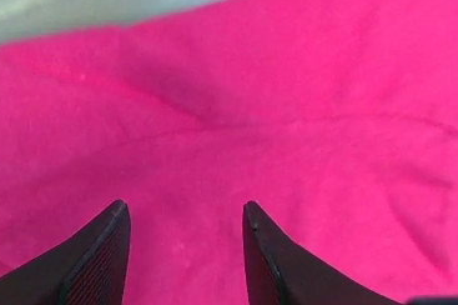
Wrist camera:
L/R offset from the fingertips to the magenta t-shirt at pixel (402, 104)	10 cm right
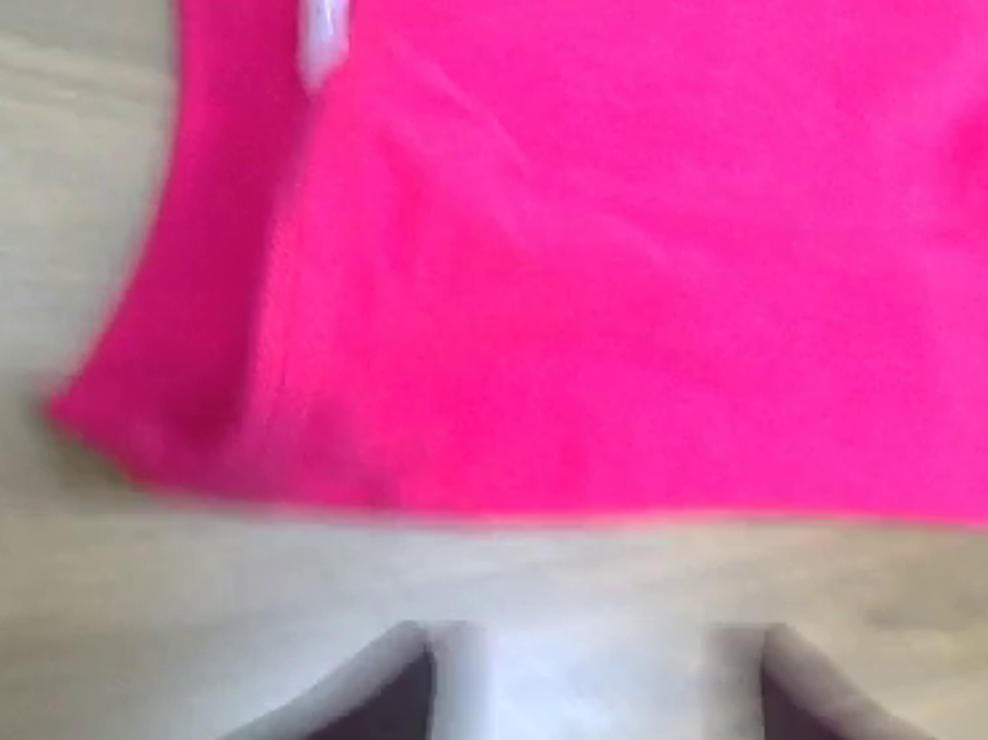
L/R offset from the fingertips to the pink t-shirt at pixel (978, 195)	12 cm right
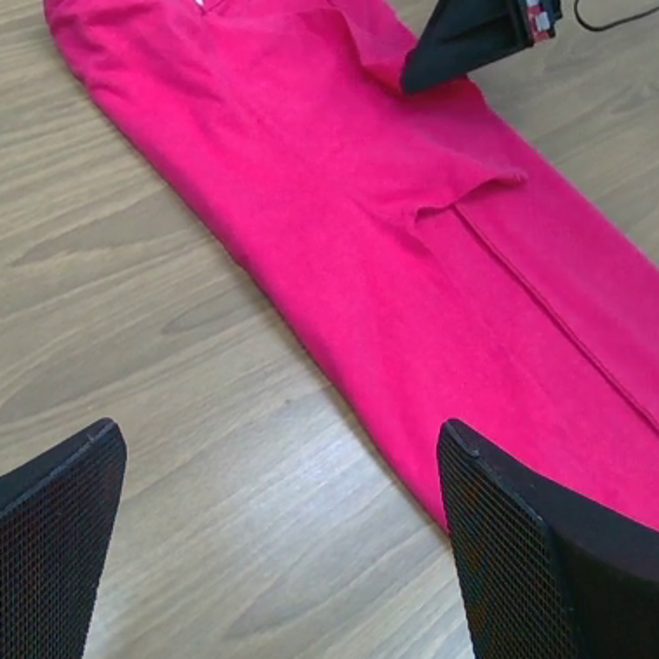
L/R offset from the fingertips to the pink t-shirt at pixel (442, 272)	9 cm right
